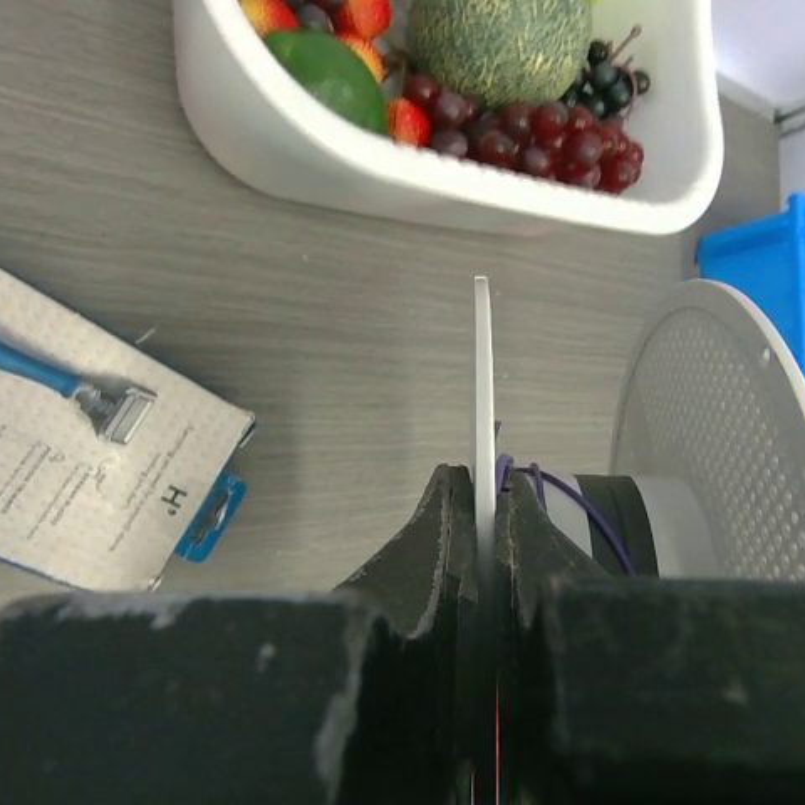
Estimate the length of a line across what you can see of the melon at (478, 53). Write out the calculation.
True size: about 11.4 cm
Edges: (410, 53), (586, 53)
Size in pixels = 586 - 410 = 176 px
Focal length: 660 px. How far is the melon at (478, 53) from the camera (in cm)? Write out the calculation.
Depth = focal length * true size / size in pixels = 660 * 11.4 / 176 = 42.8 cm
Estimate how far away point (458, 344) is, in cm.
48.6
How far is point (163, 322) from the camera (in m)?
0.36
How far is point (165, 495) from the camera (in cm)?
33.2
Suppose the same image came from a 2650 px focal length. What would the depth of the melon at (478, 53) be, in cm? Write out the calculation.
Depth = focal length * true size / size in pixels = 2650 * 11.4 / 176 = 171.6 cm
